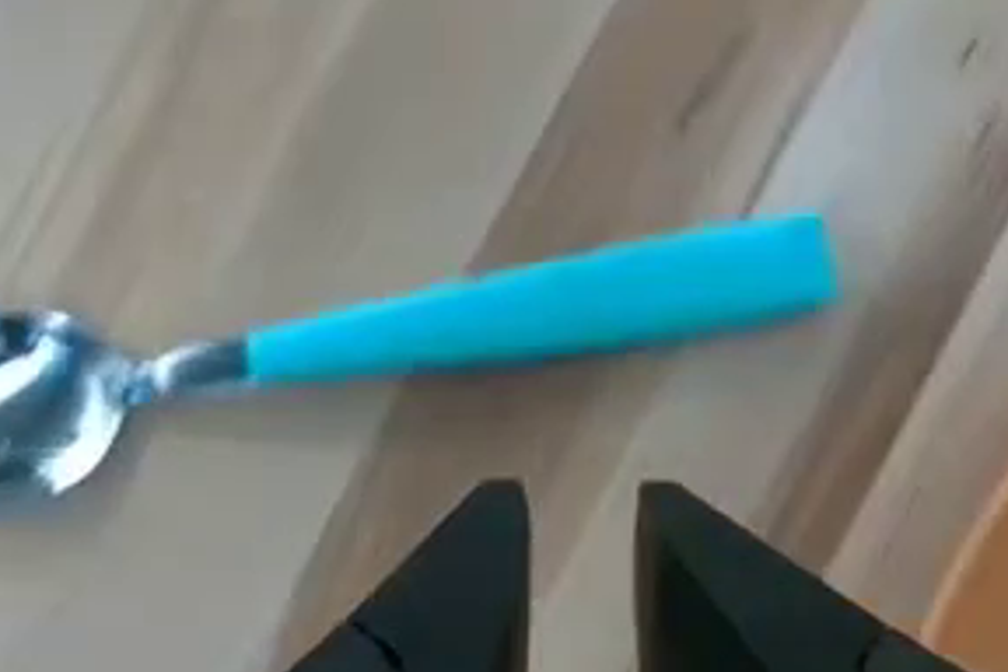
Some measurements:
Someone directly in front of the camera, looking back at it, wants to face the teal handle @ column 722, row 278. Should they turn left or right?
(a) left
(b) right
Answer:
a
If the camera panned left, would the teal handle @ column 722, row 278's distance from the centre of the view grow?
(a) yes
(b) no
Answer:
a
